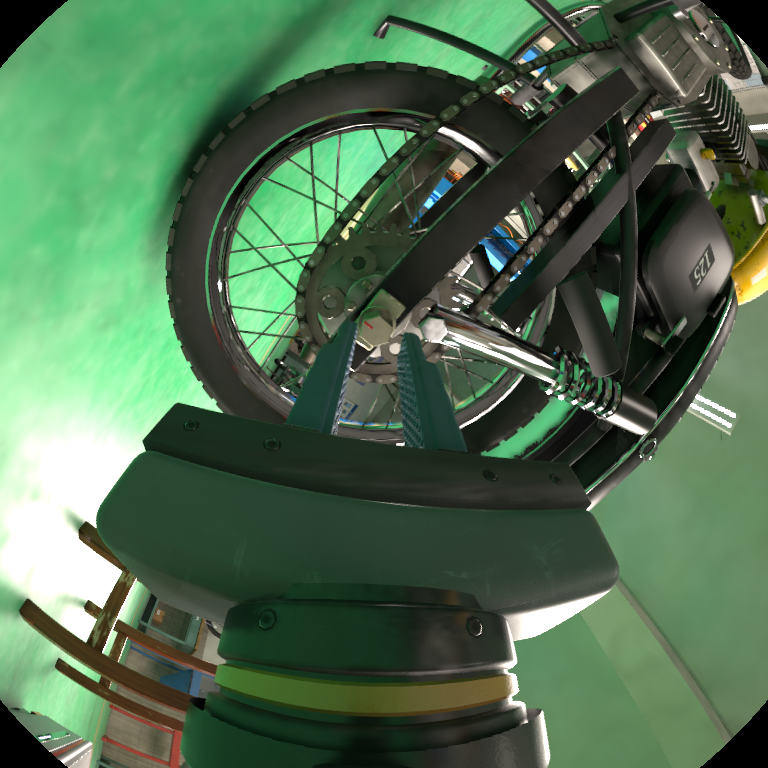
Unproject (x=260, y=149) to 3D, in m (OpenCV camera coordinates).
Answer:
(-0.137, -0.259, 0.240)

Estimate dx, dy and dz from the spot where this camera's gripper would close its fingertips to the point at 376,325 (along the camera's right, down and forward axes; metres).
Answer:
(-0.002, -0.016, 0.017)

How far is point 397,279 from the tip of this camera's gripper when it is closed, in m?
0.06

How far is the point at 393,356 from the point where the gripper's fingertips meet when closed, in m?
0.11

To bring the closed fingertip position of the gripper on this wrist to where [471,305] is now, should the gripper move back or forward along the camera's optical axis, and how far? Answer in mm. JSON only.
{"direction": "forward", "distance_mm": 85}

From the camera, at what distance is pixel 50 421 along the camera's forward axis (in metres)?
0.22

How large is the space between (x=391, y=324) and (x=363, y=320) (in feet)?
0.07

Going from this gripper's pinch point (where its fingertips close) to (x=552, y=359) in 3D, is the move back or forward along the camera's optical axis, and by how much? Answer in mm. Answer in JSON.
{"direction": "forward", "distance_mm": 35}

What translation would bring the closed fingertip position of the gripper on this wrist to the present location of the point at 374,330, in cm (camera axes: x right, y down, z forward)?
(-0.3, -1.2, 1.9)

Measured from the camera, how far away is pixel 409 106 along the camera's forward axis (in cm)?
22.0

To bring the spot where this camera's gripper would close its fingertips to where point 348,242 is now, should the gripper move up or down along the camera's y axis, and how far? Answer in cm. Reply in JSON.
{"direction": "up", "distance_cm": 10.3}

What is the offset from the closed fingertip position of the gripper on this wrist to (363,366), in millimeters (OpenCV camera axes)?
(-18, 10, 112)

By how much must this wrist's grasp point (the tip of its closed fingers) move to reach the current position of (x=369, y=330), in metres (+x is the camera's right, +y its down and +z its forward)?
(-0.007, -0.012, 0.019)

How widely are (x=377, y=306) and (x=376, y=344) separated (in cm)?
3.2

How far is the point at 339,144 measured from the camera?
0.27m

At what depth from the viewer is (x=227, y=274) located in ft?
1.14

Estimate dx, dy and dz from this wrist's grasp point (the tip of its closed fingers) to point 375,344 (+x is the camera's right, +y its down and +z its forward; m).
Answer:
(-0.002, -0.002, 0.025)

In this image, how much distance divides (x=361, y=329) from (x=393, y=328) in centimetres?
3.1

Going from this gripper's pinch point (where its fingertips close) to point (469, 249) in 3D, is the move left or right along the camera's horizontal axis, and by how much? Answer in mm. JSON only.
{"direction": "right", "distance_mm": 73}

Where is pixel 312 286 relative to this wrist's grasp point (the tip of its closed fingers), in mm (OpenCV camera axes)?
(-65, -66, 69)
